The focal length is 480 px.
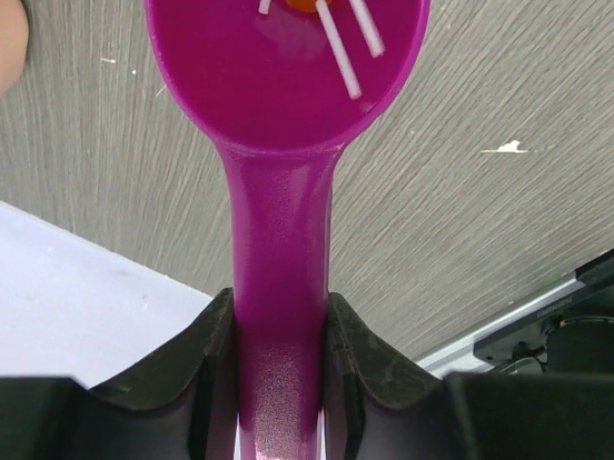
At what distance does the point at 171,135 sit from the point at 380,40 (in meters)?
0.262

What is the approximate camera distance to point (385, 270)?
1.267 ft

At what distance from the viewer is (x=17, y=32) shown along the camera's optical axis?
27.6 centimetres

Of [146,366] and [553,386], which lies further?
[146,366]

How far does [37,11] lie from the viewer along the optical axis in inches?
11.13

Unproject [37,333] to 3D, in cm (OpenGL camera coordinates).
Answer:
(-28.7, -11.1, -49.5)

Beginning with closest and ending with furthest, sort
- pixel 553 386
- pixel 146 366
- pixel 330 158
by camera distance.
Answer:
pixel 553 386 → pixel 146 366 → pixel 330 158

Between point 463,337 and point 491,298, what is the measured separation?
67 mm

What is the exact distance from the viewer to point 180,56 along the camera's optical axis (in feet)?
0.330

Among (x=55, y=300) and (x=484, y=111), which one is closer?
(x=484, y=111)

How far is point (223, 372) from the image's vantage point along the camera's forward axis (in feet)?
0.298

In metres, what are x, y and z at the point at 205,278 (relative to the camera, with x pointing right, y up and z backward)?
(-0.103, -0.049, -0.479)

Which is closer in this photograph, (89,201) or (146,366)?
(146,366)

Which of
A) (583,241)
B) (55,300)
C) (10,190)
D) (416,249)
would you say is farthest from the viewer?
(55,300)

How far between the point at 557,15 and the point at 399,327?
0.985ft

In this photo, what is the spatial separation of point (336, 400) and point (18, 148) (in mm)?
411

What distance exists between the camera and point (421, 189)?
311mm

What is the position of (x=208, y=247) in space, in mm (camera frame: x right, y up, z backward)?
(-90, -16, -433)

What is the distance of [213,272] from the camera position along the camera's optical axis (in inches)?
18.40

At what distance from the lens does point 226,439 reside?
0.318 ft

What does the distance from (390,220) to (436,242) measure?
0.037m

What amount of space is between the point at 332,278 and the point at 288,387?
0.300 meters

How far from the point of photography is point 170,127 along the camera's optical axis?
32.8 centimetres
